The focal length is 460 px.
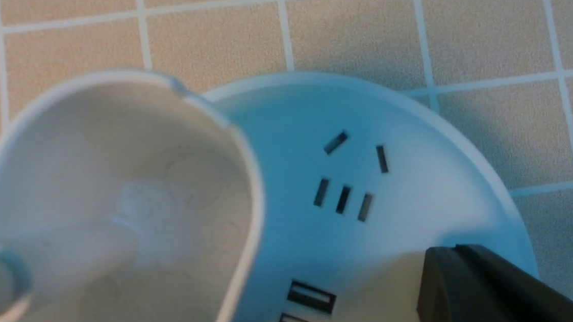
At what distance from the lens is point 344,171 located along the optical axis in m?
0.12

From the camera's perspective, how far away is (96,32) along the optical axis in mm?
156

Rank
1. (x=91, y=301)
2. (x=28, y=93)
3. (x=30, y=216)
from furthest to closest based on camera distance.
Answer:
(x=28, y=93) > (x=91, y=301) > (x=30, y=216)

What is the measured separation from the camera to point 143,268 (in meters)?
0.12

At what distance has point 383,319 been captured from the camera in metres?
0.12

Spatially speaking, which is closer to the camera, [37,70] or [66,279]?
[66,279]

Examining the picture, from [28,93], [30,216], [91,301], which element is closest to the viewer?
[30,216]

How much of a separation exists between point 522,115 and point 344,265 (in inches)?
3.49

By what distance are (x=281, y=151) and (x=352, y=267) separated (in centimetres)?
3.6

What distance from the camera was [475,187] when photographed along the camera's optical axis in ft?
0.42

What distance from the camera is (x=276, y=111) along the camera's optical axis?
0.413 feet

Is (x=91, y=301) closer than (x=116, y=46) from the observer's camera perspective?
Yes

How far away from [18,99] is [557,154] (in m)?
0.18

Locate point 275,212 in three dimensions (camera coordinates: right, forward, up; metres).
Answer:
(-0.003, 0.123, -0.014)

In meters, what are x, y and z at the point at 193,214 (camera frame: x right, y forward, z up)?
(-0.025, 0.123, -0.014)

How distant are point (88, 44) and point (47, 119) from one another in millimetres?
98

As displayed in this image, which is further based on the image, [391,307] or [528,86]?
[528,86]

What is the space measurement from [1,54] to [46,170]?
103 mm

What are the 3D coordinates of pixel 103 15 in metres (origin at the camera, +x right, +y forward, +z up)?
(-0.062, 0.156, 0.049)

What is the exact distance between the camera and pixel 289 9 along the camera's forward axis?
0.16 m

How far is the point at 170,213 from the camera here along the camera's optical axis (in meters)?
0.12

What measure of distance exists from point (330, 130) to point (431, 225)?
38mm

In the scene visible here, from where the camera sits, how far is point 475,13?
163mm
